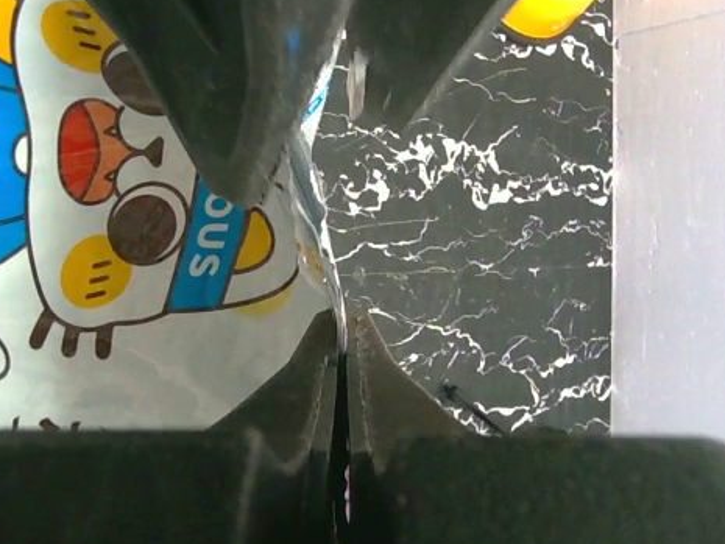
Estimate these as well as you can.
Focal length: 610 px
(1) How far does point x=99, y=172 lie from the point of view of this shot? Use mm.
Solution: 189 millimeters.
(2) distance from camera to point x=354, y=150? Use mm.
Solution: 449 millimeters.
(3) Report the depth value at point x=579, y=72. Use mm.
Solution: 609 millimeters.
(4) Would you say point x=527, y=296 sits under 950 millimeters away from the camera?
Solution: Yes.
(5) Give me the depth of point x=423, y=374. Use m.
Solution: 0.500 meters.
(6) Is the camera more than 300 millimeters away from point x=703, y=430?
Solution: Yes.
